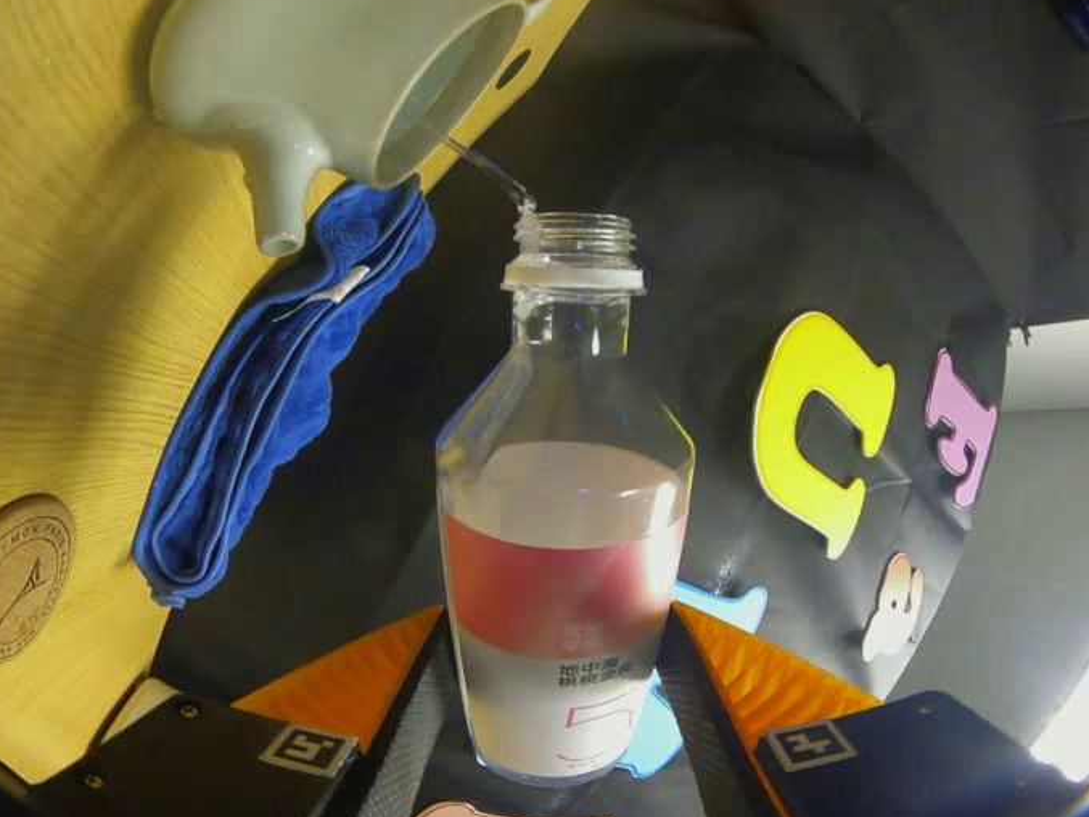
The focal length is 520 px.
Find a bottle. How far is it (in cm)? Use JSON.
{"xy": [562, 443], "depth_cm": 10.0}
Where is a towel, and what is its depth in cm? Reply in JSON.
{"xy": [254, 415], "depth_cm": 25.6}
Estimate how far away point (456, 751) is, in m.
0.45
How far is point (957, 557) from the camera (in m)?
0.88
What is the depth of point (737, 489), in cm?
61.9
